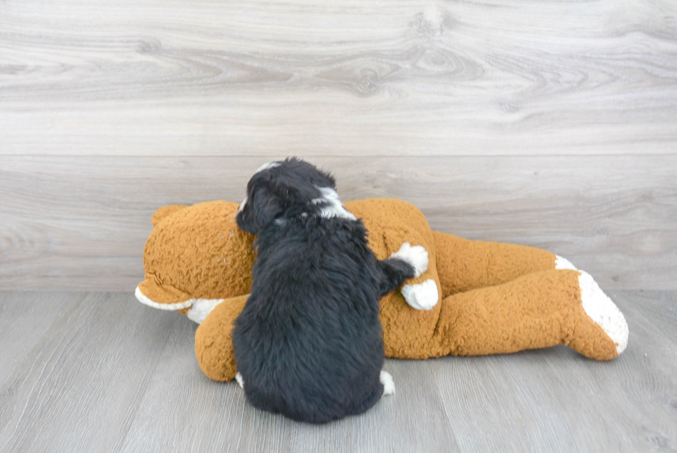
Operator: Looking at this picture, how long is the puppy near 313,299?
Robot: approximately 27.9 centimeters
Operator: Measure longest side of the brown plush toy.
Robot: approximately 59.4 centimeters
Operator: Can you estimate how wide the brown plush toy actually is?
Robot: approximately 19.0 centimeters
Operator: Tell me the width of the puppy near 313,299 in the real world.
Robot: approximately 19.9 centimeters
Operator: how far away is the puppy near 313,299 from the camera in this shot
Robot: approximately 65.2 centimeters
